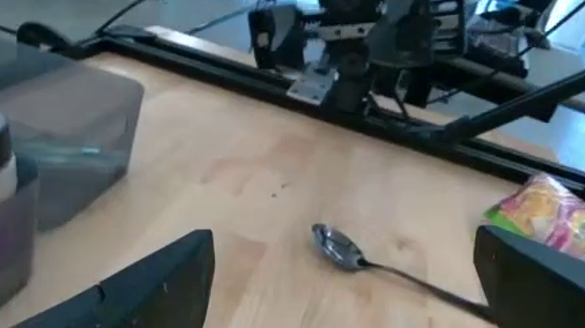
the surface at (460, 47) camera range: 35.3 centimetres
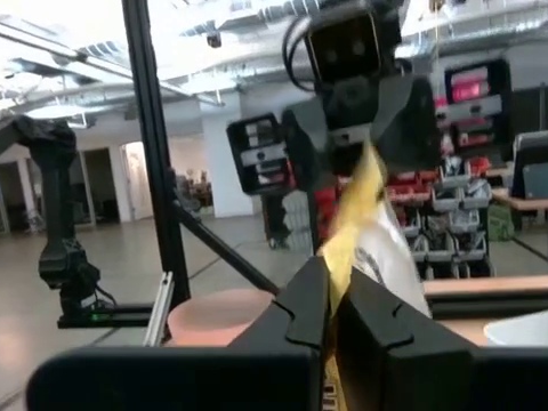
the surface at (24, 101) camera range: 479.3 centimetres
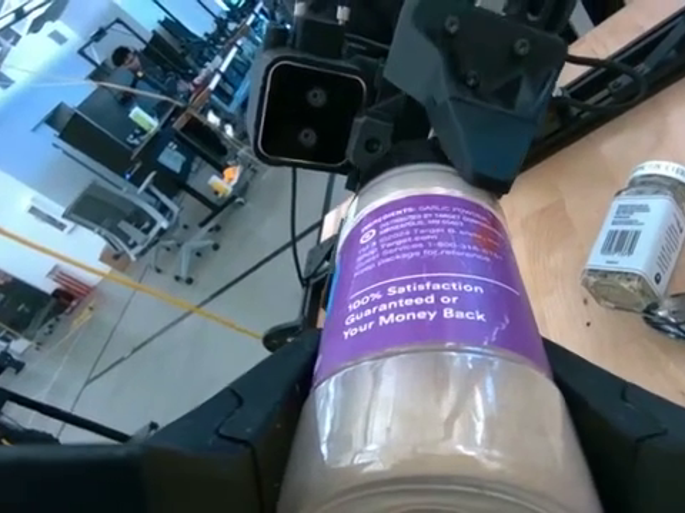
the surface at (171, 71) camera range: 446.2 centimetres
